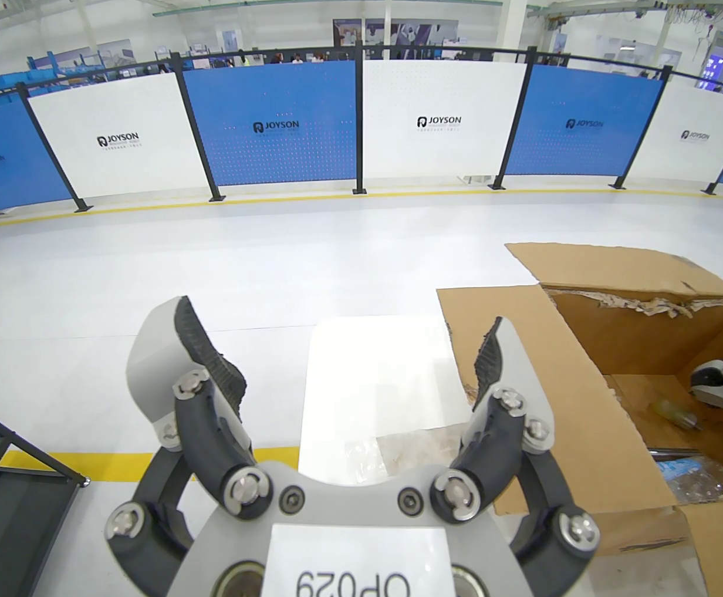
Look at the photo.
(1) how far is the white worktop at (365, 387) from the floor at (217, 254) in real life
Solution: Just about 1.84 meters.
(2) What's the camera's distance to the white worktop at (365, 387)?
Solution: Roughly 0.40 meters.
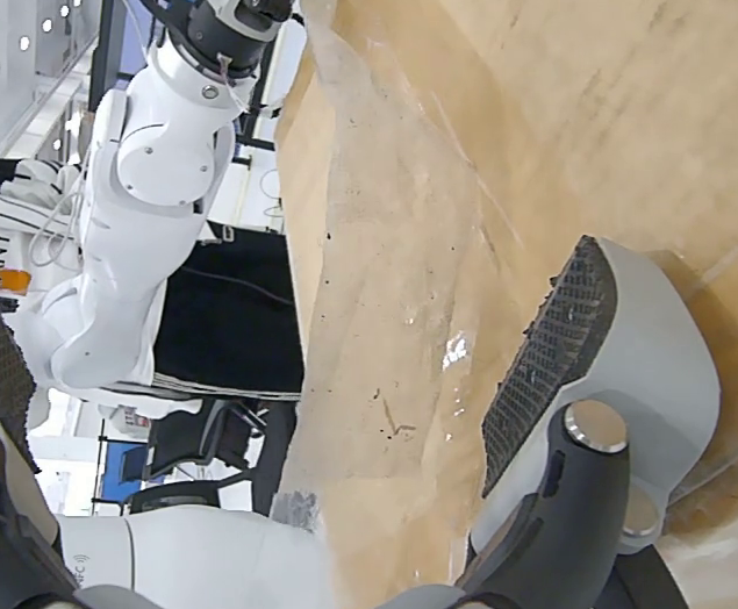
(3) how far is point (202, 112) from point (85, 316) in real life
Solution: Just about 0.30 meters.
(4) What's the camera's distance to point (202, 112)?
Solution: Roughly 0.38 meters.
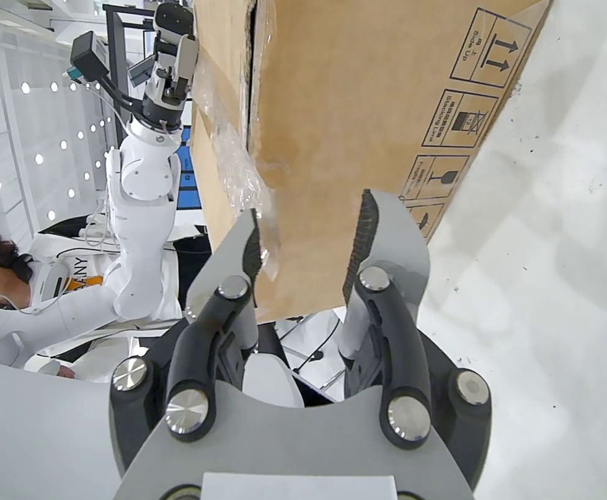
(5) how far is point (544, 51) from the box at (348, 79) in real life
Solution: Just about 0.12 meters.
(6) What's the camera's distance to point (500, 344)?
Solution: Roughly 0.20 meters.
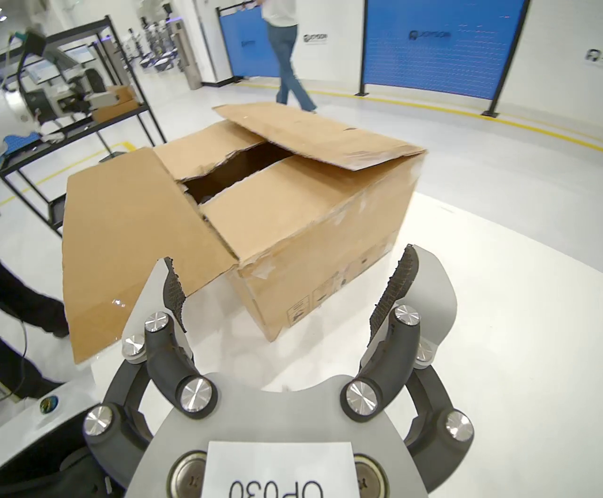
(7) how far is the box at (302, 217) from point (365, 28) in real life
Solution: Just about 3.30 meters.
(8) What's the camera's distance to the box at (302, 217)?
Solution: Roughly 0.20 meters.
